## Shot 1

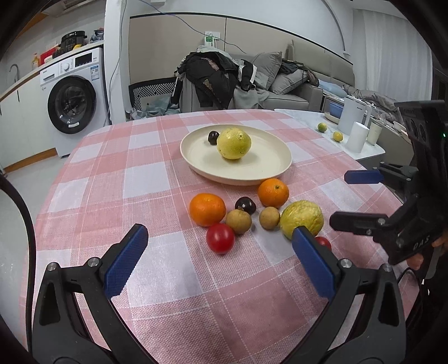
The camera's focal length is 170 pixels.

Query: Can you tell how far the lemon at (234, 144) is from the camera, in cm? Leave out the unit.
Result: 27
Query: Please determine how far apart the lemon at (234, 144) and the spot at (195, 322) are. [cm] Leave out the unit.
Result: 25
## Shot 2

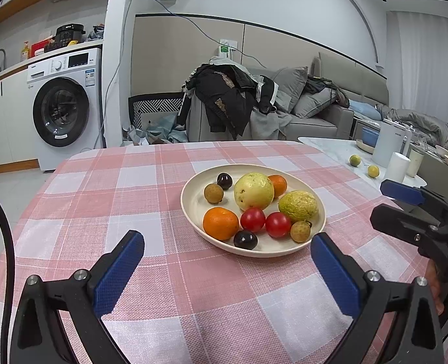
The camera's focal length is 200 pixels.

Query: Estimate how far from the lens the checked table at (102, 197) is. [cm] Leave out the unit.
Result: 27
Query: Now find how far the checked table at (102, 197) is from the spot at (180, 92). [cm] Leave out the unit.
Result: 161
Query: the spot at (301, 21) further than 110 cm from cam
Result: yes
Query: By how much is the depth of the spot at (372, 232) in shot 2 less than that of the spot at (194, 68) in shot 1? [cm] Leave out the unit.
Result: 74
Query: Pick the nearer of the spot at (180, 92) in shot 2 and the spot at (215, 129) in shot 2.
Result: spot at (215, 129) in shot 2
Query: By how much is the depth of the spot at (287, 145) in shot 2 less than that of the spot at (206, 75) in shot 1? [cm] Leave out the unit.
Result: 42
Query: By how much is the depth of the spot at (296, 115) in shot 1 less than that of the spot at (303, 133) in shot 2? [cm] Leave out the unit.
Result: 44
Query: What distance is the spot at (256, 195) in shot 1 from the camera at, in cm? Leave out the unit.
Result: 24
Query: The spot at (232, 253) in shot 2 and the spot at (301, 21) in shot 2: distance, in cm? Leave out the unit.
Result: 245
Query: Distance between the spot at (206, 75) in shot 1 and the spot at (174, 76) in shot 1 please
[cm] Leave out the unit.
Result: 82
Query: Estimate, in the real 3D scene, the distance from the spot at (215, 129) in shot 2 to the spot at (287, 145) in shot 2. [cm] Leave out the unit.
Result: 63
